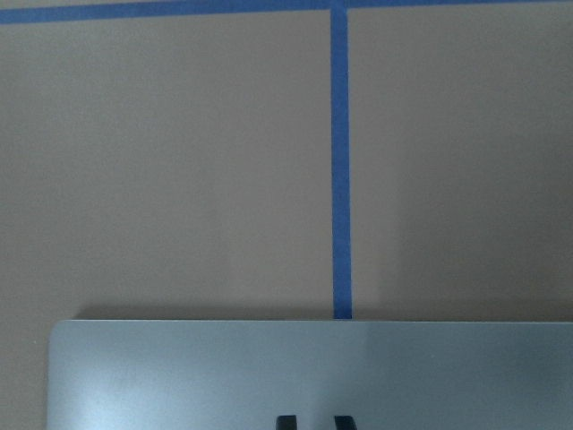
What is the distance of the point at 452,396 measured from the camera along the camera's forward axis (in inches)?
8.28

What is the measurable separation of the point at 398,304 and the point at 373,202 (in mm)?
57

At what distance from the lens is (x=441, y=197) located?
0.23 metres

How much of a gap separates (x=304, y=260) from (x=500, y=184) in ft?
0.38

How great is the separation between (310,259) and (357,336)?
4.8 centimetres

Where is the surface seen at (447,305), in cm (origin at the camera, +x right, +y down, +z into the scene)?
(8.6, 4.7, 22.4)

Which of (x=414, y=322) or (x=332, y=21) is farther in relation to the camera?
(x=332, y=21)

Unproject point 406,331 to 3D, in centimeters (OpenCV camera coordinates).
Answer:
(6.2, 5.9, 21.5)

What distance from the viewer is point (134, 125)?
247 millimetres

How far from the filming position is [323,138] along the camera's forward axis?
9.33 inches

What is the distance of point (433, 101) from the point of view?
0.23m

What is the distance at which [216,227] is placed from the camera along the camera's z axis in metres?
0.24

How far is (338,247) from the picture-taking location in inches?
9.09

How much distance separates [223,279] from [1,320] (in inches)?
5.28

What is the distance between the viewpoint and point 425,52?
9.31 inches

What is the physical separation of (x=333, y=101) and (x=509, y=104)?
0.10 meters

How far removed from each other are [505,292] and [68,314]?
244 mm

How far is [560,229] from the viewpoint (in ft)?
0.73

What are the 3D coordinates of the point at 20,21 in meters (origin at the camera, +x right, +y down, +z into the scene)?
(-0.167, -0.122, 0.259)

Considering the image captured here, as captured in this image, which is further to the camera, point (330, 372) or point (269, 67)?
point (269, 67)
